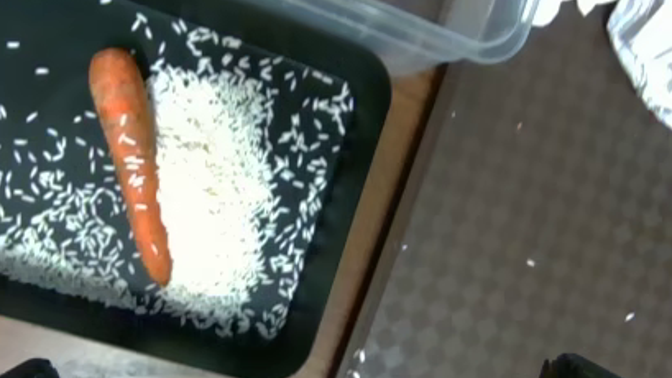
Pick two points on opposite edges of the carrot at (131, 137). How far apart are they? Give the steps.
Actual size ≈ 12.3 cm
Opposite edges: (106, 49), (171, 271)
Apparent size = √((171 - 106)² + (271 - 49)²) = 231 px
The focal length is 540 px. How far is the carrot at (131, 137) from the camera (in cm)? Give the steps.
Distance from the camera = focal length · actual size / apparent size = 540 · 12.3 / 231 = 28.8 cm
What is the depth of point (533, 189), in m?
0.342
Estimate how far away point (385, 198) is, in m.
0.328
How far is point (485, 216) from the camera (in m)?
0.337
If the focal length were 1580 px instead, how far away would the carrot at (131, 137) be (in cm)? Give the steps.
Distance from the camera = focal length · actual size / apparent size = 1580 · 12.3 / 231 = 84.1 cm
